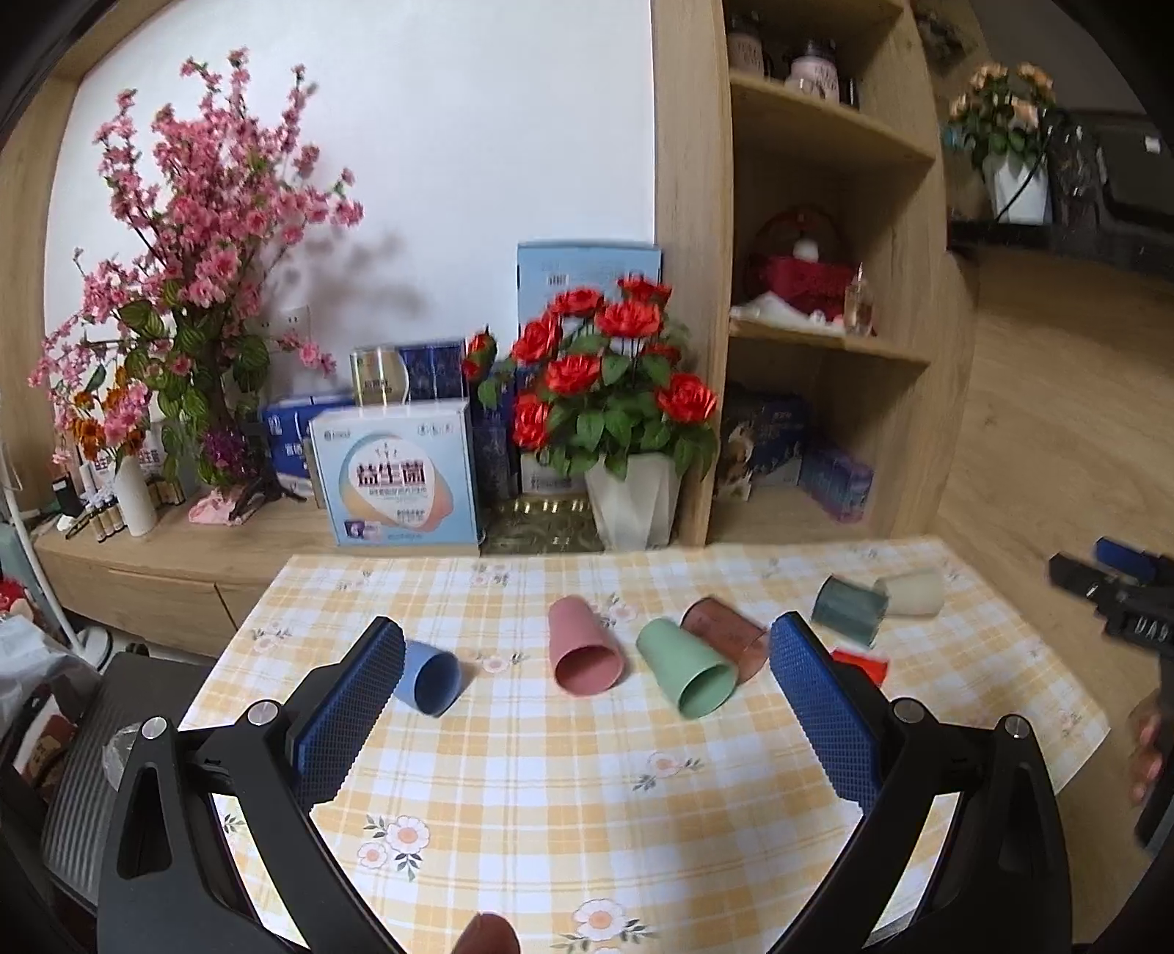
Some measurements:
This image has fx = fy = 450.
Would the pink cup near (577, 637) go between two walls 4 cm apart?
no
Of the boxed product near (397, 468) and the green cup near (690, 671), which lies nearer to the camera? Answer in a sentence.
The nearer one is the green cup.
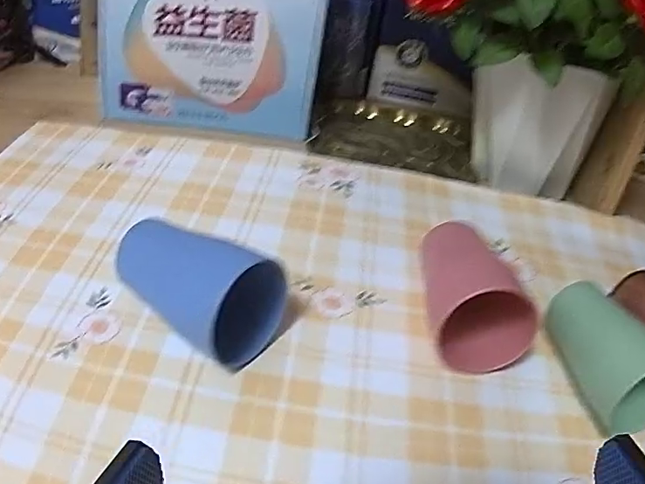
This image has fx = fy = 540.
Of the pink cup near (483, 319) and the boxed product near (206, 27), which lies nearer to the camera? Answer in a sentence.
The nearer one is the pink cup.
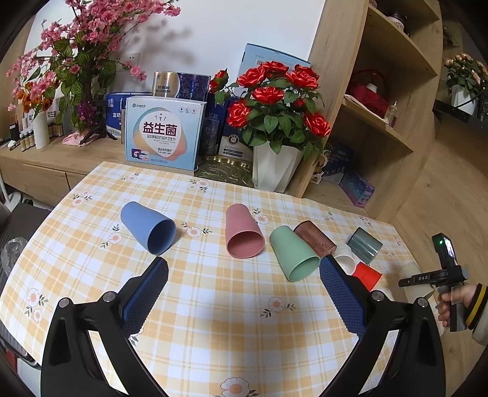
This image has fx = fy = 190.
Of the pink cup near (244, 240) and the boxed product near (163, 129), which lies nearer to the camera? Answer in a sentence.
The nearer one is the pink cup.
